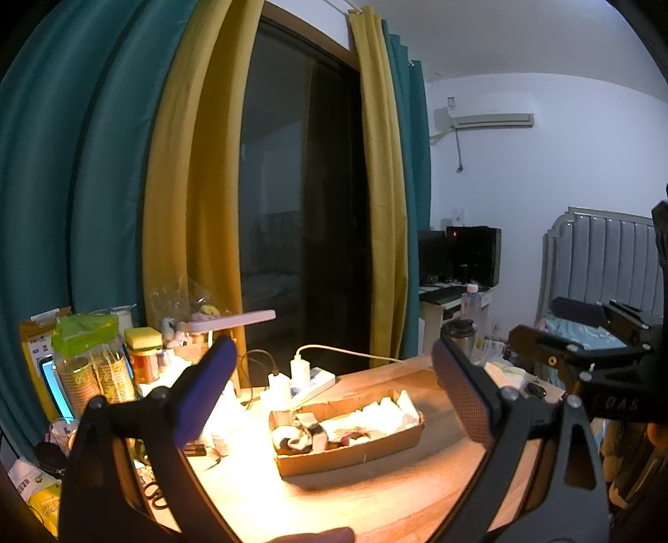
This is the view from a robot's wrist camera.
Say the depth of pixel 398,228.
[A] 31 inches
[B] 21 inches
[C] 45 inches
[D] 68 inches
[C] 45 inches

does pixel 287,308 sit further than 80 inches away from the lens
[A] No
[B] Yes
[A] No

i need the depth for pixel 315,477
[A] 13 inches
[B] 24 inches
[C] 44 inches
[A] 13 inches

How far away from the viewer does pixel 479,420 sit?
3 inches

For the log: distance between pixel 398,228 and pixel 419,349?
[A] 8 inches
[B] 29 inches
[C] 15 inches
[D] 4 inches
[B] 29 inches

Estimate the camera's range to pixel 419,349.
[A] 55 inches
[B] 35 inches
[A] 55 inches

For this image, determine the depth of pixel 280,263.
[A] 20 inches
[B] 40 inches
[B] 40 inches

Along the viewing direction, how far away is pixel 361,259?
[A] 50 inches
[B] 74 inches
[C] 110 inches
[D] 164 inches
[A] 50 inches

